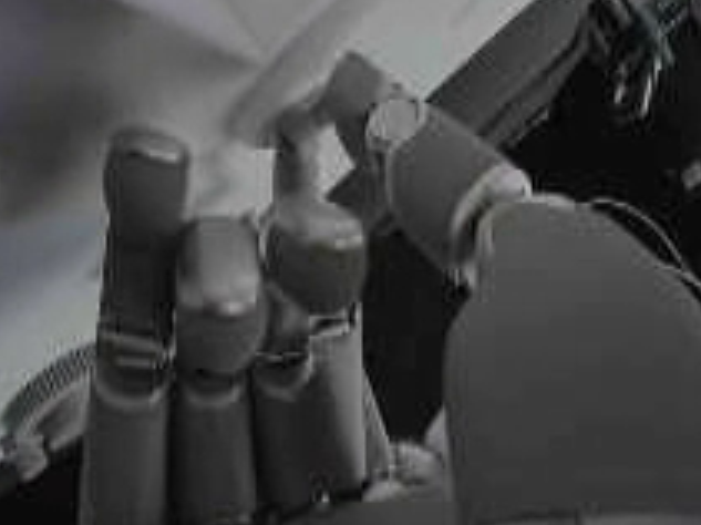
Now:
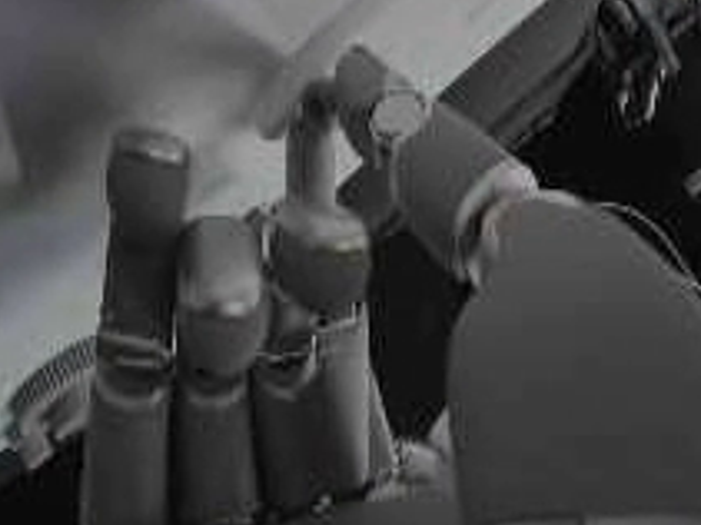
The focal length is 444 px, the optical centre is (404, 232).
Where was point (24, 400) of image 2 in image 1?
[18, 411]
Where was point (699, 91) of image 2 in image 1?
[695, 84]
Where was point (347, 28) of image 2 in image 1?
[327, 36]
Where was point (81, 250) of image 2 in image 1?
[70, 263]
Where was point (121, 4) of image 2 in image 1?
[99, 18]
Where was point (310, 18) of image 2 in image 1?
[284, 28]
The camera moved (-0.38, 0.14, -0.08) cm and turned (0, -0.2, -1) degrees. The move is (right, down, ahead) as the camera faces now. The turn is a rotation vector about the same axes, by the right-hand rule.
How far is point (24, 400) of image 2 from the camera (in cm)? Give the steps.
In image 1: (18, 411)
Lens distortion: too large to triangulate
Estimated depth ≈ 14.5 cm
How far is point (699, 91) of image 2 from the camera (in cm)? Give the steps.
In image 1: (695, 84)
Lens distortion: too large to triangulate
Estimated depth ≈ 95.0 cm
